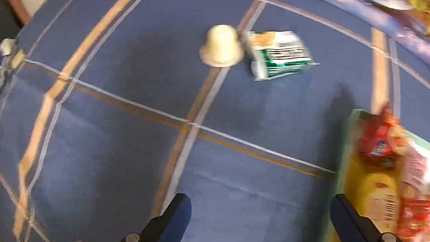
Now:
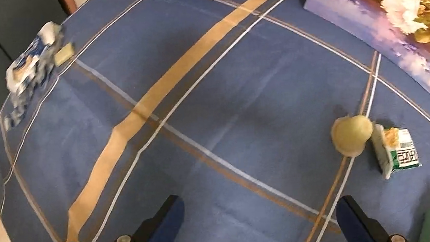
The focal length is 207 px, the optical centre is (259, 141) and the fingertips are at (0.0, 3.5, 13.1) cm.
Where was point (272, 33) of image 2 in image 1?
out of view
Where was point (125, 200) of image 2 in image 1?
[53, 144]
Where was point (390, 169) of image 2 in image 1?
[263, 66]
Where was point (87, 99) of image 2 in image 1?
[32, 83]
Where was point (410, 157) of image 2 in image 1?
[294, 55]
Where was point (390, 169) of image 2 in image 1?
[262, 66]
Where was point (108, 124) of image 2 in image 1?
[43, 94]
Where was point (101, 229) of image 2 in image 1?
[39, 169]
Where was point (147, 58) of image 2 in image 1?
[70, 40]
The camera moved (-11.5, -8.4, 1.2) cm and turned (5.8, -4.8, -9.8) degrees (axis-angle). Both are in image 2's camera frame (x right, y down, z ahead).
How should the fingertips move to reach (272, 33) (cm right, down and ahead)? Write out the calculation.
Match in image 1: out of view, so can't triangulate
Estimated depth: about 27.4 cm
Right of the camera: about 2.0 cm
Down from the camera: about -15.7 cm
Offset = (right, down, depth) - fingertips = (2.0, -15.7, 27.4) - (0.0, 3.5, 13.1) = (2.0, -19.2, 14.3) cm
Between the fingers? no
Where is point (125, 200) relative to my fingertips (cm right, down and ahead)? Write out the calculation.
Match in image 1: (53, 144)
Lens distortion: too large to triangulate
Estimated depth: about 17.2 cm
Right of the camera: about -13.6 cm
Down from the camera: about 6.0 cm
Offset = (right, down, depth) - fingertips = (-13.6, 6.0, 17.2) - (0.0, 3.5, 13.1) = (-13.6, 2.5, 4.1) cm
Between the fingers? no
